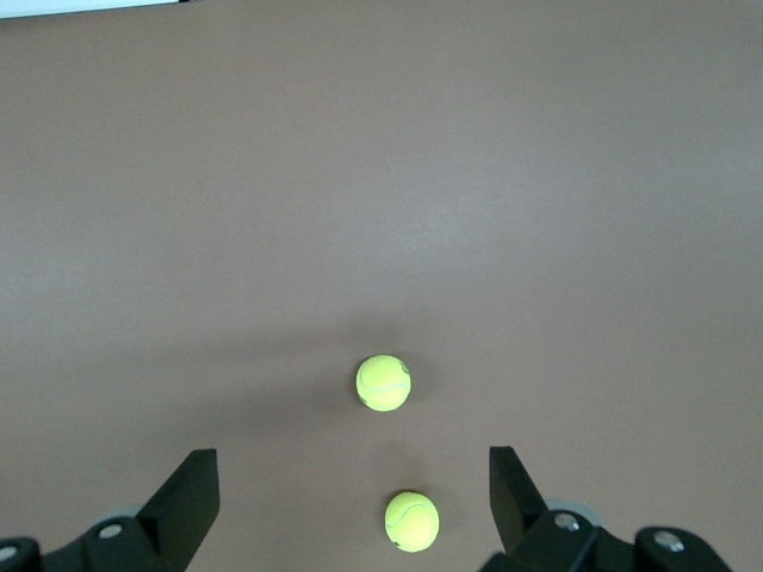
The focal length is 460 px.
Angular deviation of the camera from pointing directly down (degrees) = 2
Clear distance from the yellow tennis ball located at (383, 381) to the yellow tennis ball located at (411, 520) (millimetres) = 116
